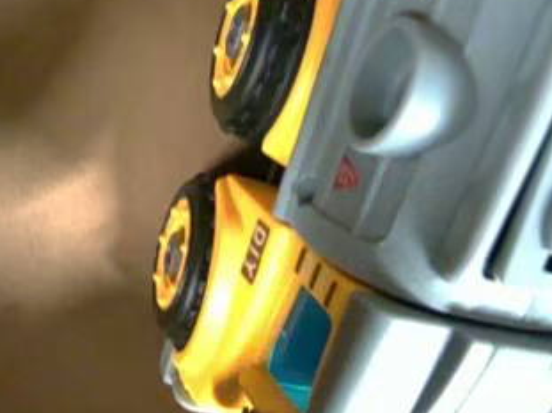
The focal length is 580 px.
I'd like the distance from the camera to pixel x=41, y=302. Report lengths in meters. About 0.126 meters.
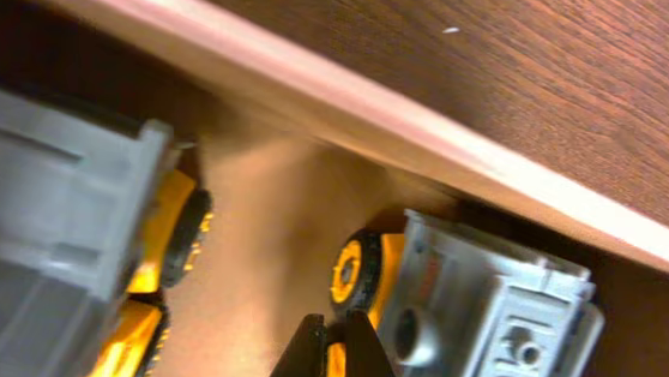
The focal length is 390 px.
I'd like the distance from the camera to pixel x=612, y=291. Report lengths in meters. About 0.109 meters.
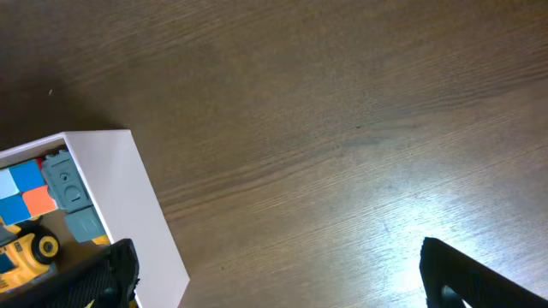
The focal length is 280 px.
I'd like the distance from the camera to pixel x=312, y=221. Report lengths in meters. About 0.322 meters.
